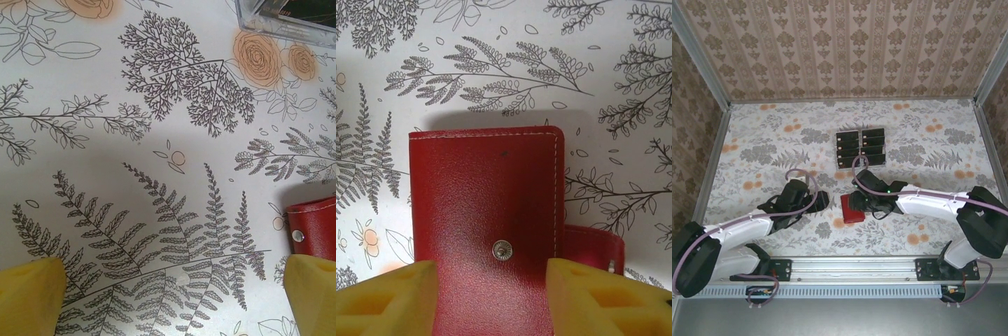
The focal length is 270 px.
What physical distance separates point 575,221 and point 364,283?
8.8cm

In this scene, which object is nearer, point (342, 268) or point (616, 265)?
point (616, 265)

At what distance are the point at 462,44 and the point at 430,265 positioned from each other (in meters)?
0.105

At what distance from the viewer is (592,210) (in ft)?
0.402

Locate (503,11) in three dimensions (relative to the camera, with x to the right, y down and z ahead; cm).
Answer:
(-0.1, -7.3, 12.8)

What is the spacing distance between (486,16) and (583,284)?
0.400 feet

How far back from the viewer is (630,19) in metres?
0.112

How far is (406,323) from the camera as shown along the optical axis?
2.39 inches

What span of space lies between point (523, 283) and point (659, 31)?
113 millimetres

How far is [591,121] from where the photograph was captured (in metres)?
0.120

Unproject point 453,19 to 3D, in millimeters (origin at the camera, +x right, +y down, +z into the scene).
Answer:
(-25, -75, 135)

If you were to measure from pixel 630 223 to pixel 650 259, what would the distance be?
17mm

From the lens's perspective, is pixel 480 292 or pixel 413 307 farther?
pixel 480 292

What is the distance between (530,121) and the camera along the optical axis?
5.04 inches

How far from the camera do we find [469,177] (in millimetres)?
113

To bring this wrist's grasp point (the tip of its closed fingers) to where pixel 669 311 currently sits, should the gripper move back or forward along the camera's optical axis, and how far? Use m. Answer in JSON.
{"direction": "back", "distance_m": 0.032}

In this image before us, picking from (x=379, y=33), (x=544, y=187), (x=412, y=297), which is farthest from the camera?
(x=379, y=33)

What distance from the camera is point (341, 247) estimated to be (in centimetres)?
17.3

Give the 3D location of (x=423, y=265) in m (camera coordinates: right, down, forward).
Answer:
(-0.025, 0.030, 0.083)

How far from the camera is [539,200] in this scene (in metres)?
0.107

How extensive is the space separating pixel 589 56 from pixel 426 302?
0.368 ft

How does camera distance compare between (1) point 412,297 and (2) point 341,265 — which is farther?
(2) point 341,265

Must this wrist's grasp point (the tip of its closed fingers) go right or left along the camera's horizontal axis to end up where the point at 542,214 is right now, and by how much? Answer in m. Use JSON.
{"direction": "right", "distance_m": 0.019}

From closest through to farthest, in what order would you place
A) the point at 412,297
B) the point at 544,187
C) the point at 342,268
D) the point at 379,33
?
the point at 412,297 < the point at 544,187 < the point at 379,33 < the point at 342,268

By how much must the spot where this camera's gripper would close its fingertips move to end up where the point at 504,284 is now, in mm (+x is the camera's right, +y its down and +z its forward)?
(4, 12, 19)

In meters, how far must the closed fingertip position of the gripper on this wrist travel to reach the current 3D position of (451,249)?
0.030

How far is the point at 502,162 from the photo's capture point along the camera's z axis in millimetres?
110
